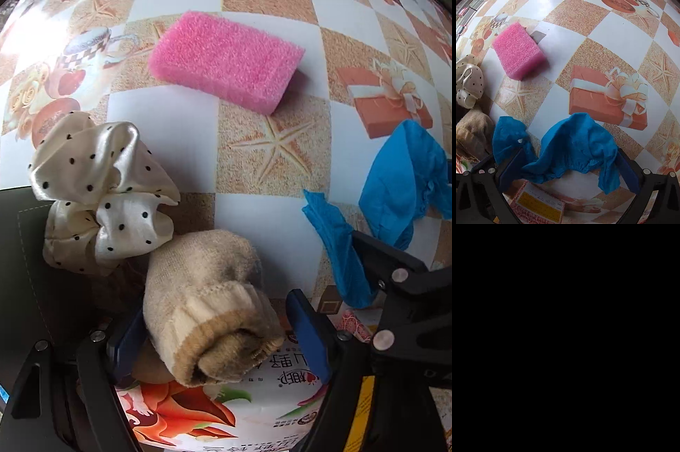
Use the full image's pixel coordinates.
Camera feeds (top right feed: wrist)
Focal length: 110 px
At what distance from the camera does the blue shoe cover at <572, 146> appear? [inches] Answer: 4 inches
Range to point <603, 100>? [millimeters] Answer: 103 millimeters
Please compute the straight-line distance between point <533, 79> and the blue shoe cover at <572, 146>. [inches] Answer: 3 inches
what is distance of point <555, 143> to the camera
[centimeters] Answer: 9 centimeters
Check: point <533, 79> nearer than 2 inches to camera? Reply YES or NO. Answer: NO
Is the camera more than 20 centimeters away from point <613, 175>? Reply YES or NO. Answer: NO
